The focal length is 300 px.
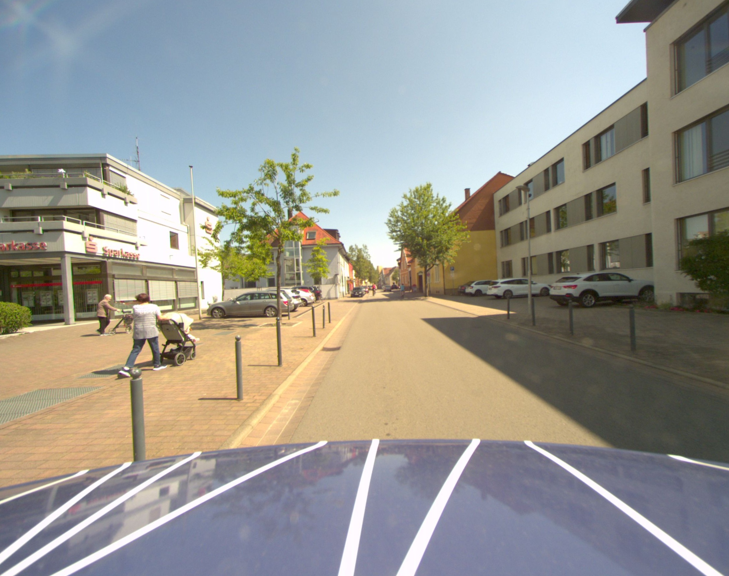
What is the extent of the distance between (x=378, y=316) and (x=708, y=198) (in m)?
13.3

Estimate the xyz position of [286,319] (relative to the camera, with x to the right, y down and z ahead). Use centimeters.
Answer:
(-414, 172, 1611)

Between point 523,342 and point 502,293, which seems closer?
point 523,342

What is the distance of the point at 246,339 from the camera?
10.2m

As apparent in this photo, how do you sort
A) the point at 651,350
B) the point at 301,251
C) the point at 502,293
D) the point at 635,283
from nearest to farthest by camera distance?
the point at 651,350 < the point at 635,283 < the point at 502,293 < the point at 301,251

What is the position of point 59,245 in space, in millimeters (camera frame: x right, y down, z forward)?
(-14122, -1978, 14414)

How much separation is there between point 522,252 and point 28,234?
32747 millimetres

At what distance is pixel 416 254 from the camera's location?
99.8 feet

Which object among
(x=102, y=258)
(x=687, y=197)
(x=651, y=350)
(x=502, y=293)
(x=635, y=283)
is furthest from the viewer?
(x=502, y=293)

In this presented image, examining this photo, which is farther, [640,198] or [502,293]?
[502,293]

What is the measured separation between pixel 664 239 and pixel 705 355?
8.44 metres

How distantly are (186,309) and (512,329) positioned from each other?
78.1 ft

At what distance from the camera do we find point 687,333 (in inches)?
283

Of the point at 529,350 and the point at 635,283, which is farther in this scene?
the point at 635,283

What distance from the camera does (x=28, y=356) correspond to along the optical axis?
28.0ft

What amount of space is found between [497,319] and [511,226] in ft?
67.0

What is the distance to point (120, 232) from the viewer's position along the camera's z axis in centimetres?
1865

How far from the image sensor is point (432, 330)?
1025 centimetres

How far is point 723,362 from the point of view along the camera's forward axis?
16.3 ft

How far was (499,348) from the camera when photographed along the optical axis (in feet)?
23.6

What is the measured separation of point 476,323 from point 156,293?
20.4m

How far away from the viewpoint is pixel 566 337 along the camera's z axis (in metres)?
7.87

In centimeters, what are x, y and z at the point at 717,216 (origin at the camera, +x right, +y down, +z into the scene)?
(1191, -241, 956)
